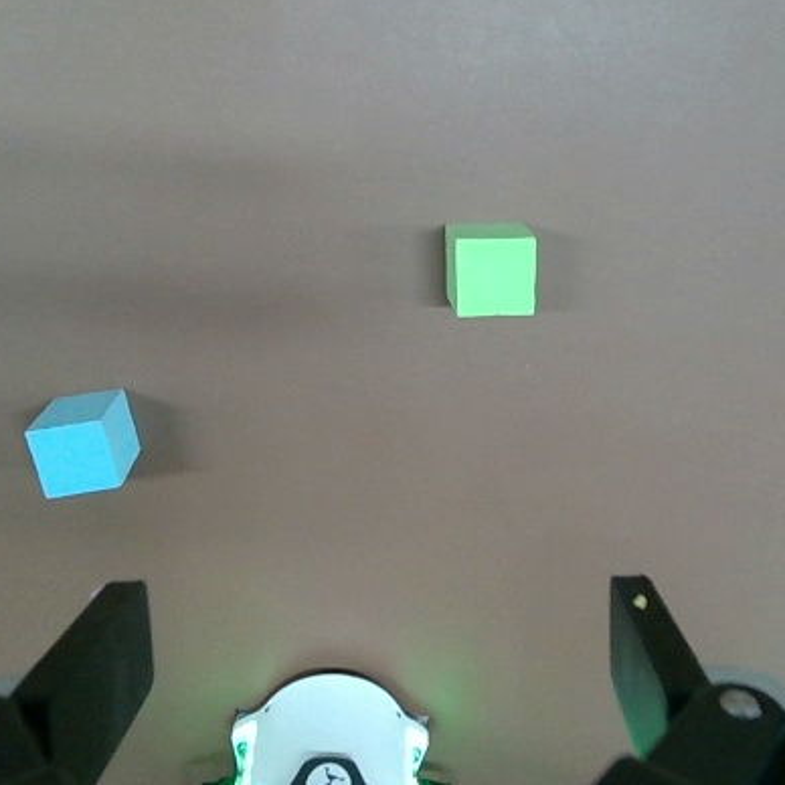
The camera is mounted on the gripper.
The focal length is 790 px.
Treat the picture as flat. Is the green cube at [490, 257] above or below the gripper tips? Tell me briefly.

The green cube at [490, 257] appears above the gripper tips in the picture.

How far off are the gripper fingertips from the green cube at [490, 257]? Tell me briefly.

The green cube at [490, 257] is located 420 mm from the end effector's fingertips.

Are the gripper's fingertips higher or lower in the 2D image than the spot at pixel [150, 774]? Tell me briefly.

In the 2D image, the gripper's fingertips appear higher than the spot at pixel [150, 774].

